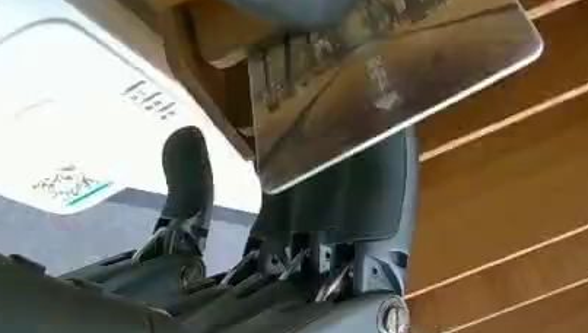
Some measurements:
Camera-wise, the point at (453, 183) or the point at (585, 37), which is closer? The point at (585, 37) is nearer the lens.
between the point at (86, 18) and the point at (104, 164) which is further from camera I think the point at (104, 164).
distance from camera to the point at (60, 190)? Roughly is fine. Estimated at 25 cm.
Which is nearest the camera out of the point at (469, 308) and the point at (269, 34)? The point at (269, 34) is in front.
